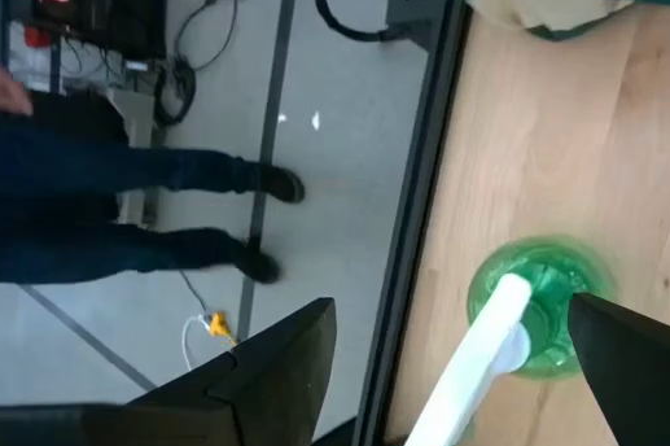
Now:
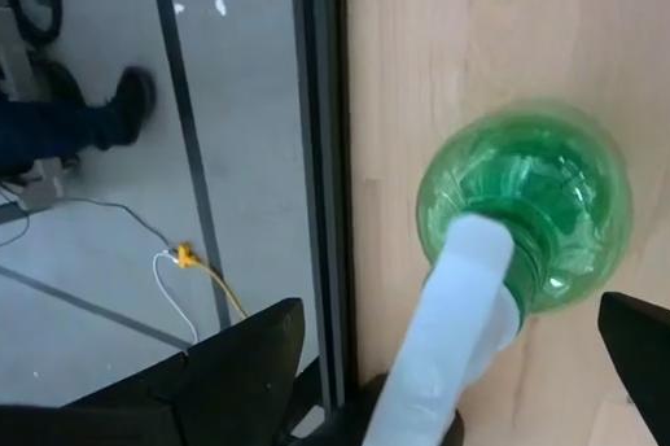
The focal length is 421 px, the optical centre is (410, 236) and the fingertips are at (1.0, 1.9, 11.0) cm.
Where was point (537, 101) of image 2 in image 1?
[560, 236]
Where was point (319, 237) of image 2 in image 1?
[388, 298]
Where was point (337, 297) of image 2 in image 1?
[387, 358]
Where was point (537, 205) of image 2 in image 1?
[552, 298]
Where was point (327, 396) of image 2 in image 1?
[355, 444]
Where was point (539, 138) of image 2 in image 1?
[560, 259]
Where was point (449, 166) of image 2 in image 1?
[494, 267]
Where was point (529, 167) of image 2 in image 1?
[550, 274]
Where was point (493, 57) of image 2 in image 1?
[535, 202]
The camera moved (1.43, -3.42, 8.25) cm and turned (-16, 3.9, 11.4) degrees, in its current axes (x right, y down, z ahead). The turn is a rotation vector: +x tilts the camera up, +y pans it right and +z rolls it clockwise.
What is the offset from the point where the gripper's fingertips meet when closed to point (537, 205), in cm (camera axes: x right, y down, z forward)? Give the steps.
In image 1: (552, 298)
Lens distortion: small
With the camera's turn undone = (552, 298) rotated by (16, -3.9, -11.4) degrees = (519, 154)
Parallax in y = 154 − 205 = -51 px
Pixels from centre = 154 − 236 = -82 px
Depth = (focal length × move down − pixels from centre × move ahead) ÷ parallax = (421 × (-3.42) − (-82) × 8.25) ÷ (-51) = (-1439.82 − (-676.5)) ÷ (-51) = -763.32 ÷ (-51) = 15.0 cm
Right of the camera = (x − centre x) × depth ÷ focal length = (537 − 410) × 15.0 ÷ 421 = 4.5 cm
Down from the camera = (y − centre y) × depth ÷ focal length = (205 − 236) × 15.0 ÷ 421 = -1.1 cm
Offset = (right, down, depth) − fingertips = (4.5, -1.1, 15.0) − (1.0, 1.9, 11.0) = (3.5, -3.0, 4.0) cm
If I closed now, would that point be between the fingertips? no
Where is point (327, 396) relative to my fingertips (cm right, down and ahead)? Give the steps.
In image 1: (355, 444)
Lens distortion: small
With the camera's turn undone = (355, 444) rotated by (16, -3.9, -11.4) degrees = (360, 323)
Parallax in y = 323 − 396 = -73 px
Pixels from centre = 323 − 236 = 87 px
Depth = (focal length × move down − pixels from centre × move ahead) ÷ parallax = (421 × (-3.42) − 87 × 8.25) ÷ (-73) = (-1439.82 − 717.75) ÷ (-73) = -2157.57 ÷ (-73) = 29.6 cm
Right of the camera = (x − centre x) × depth ÷ focal length = (327 − 410) × 29.6 ÷ 421 = -5.8 cm
Down from the camera = (y − centre y) × depth ÷ focal length = (396 − 236) × 29.6 ÷ 421 = 11.2 cm
Offset = (right, down, depth) − fingertips = (-5.8, 11.2, 29.6) − (1.0, 1.9, 11.0) = (-6.8, 9.3, 18.6) cm
If I closed now, would that point be between the fingertips? no
